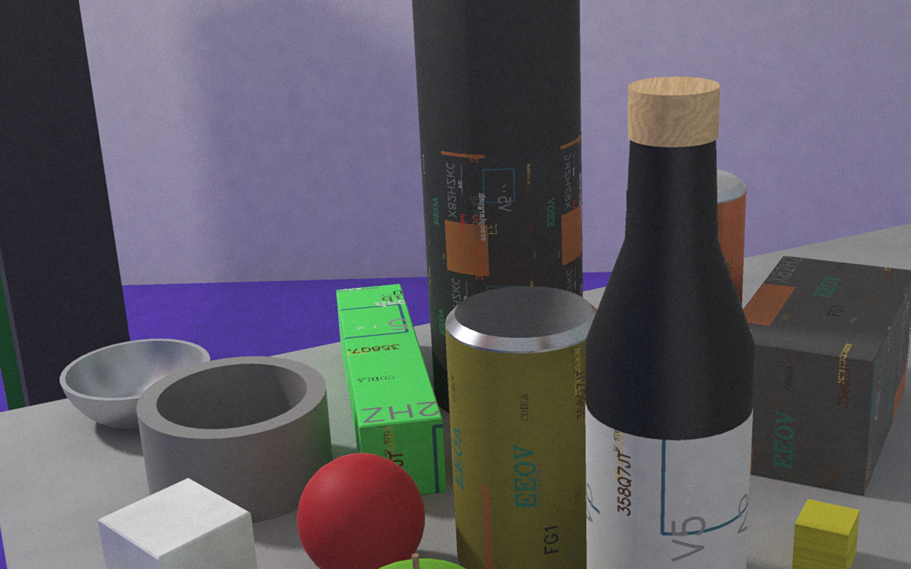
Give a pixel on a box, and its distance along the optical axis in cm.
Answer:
(827, 370), 58.6 cm

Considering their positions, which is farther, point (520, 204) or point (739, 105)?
point (739, 105)

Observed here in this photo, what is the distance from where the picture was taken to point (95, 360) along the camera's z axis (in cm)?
73.3

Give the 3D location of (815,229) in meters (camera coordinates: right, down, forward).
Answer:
(1.015, -0.156, 3.480)

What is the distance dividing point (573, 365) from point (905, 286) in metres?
0.25

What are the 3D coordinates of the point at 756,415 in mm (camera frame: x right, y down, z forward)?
(149, 65, 611)

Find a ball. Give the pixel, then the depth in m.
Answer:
(360,513), 0.520 m

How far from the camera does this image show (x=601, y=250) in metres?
3.53

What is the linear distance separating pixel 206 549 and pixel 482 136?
249 mm

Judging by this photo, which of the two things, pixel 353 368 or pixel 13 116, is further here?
pixel 13 116

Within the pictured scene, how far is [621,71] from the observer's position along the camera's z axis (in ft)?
10.98

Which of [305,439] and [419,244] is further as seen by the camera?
[419,244]

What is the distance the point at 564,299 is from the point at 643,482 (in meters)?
0.12

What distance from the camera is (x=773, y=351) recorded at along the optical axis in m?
0.59

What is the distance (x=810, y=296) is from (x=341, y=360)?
29.2 centimetres

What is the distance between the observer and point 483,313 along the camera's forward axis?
51.8 cm

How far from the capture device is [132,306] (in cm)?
346.3

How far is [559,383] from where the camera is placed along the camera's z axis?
498 mm

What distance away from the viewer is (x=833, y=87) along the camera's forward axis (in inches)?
131.37
